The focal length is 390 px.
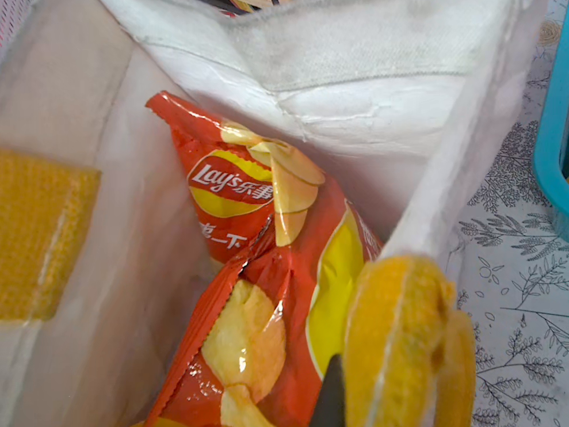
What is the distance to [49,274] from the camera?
0.506 ft

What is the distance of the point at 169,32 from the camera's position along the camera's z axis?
0.157 meters

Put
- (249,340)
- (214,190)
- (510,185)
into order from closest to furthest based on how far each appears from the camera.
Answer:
(249,340)
(214,190)
(510,185)

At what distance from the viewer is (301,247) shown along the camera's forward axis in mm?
148

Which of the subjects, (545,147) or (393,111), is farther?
(545,147)

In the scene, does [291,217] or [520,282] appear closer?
[291,217]

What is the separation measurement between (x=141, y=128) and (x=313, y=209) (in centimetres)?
8.6

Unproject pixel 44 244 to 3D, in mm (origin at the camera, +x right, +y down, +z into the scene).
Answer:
(-78, 8, 150)

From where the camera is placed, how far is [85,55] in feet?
0.518

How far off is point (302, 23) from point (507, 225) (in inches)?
9.54

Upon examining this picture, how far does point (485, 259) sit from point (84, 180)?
0.258 meters

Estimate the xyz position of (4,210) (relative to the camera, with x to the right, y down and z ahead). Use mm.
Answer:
(-83, -2, 138)

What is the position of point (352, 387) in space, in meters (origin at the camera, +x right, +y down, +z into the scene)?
(0.012, 0.027, 0.068)

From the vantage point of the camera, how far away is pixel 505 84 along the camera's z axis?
0.085 metres

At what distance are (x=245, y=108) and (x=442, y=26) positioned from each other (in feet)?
0.318

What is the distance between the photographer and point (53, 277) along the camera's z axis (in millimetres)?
156

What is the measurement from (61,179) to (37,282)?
32 millimetres

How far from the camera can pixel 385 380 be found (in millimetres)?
62

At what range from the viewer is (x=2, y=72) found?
138 millimetres

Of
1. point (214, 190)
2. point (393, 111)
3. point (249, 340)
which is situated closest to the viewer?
point (393, 111)

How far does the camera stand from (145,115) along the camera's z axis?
0.599ft

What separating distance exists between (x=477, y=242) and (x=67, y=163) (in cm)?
26.3

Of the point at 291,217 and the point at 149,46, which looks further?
the point at 149,46
